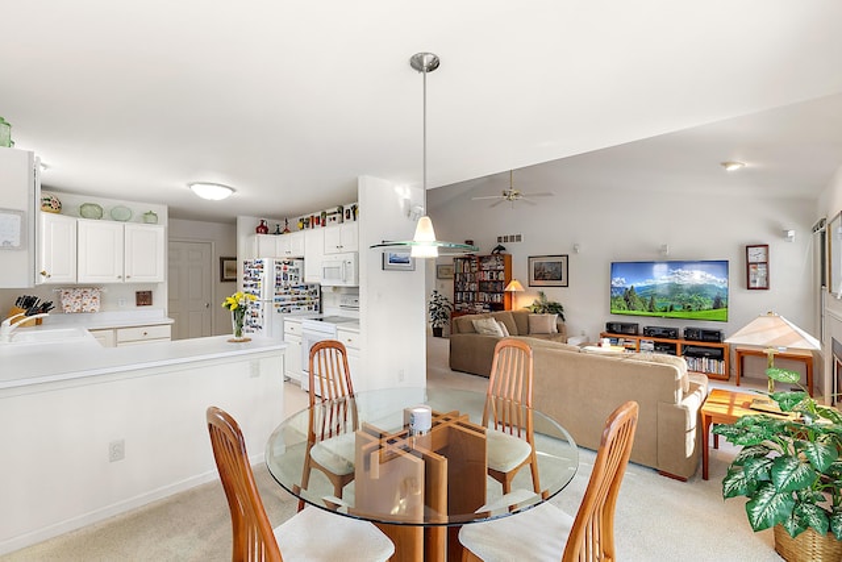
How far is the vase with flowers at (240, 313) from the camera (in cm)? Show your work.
Edges: (244, 291), (234, 341)
True size: about 37.3 cm
Size in pixels = sqrt((244 - 234)^2 + (341 - 291)^2) = 51 px
Focal length: about 400 px
Depth = focal length * true size / size in pixels = 400 * 37.3 / 51 = 292.5 cm
